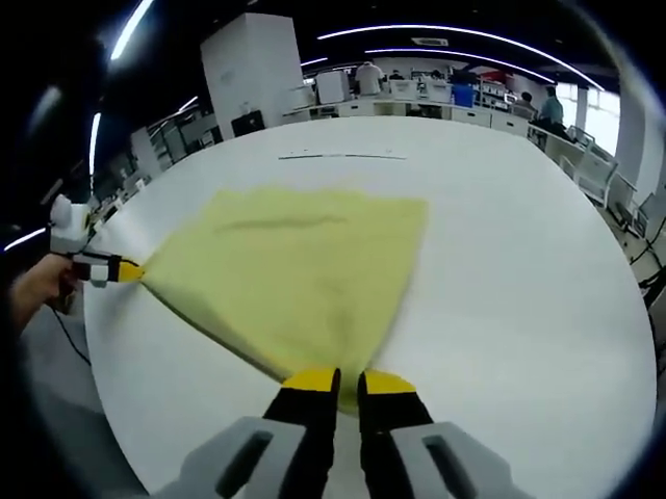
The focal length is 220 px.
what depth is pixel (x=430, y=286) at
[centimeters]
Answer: Looks like 15.8 cm.
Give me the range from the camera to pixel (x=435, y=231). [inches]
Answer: Depth: 7.9 in.
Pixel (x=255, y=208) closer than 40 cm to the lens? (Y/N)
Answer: Y
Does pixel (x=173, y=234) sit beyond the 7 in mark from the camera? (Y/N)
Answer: Y
